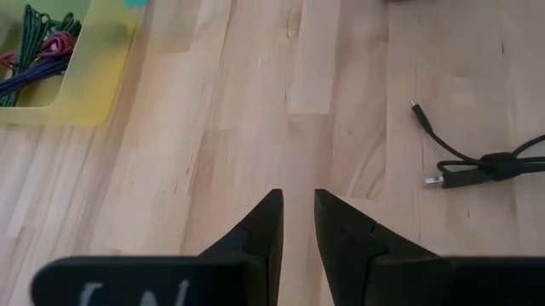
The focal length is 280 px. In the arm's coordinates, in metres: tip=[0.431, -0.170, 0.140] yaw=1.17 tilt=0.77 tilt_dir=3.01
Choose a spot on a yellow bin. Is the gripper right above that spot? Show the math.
Yellow bin: at (69, 100)
Where the gripper would land: (327, 238)
Gap right in the image ≈ -0.263 m
Gap up in the image ≈ 0.144 m
Image right, in the arm's axes = (cos(yaw), sin(yaw)) = (cos(1.17), sin(1.17)) = (0.390, 0.921)
Image up, in the arm's axes = (-sin(yaw), cos(yaw)) = (-0.921, 0.390)
Move = gap right × image right + gap up × image up = -0.263 × (0.390, 0.921) + 0.144 × (-0.921, 0.390) = (-0.235, -0.186) m
Target = tip + move = (0.431, -0.170) + (-0.235, -0.186) = (0.196, -0.356) m
Distance to move = √((-0.235)² + (-0.186)²) = 0.300 m
Lined up (within 0.02 m)? 0.300 ≥ 0.02, so no
